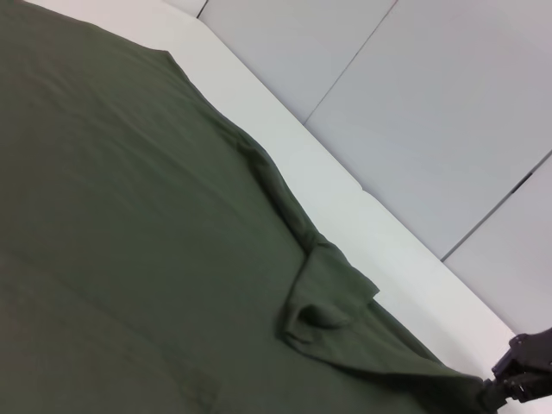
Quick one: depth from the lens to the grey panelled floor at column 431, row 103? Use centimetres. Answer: Approximately 90.4 cm.
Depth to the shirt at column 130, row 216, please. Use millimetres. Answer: I'd estimate 423 mm.
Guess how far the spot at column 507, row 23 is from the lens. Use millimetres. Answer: I'd say 838 mm.
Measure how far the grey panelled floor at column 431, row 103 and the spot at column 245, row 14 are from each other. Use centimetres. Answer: Estimated: 45.3 cm.
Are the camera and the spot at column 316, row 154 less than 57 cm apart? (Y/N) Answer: N
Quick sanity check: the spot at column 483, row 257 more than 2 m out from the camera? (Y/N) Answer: N
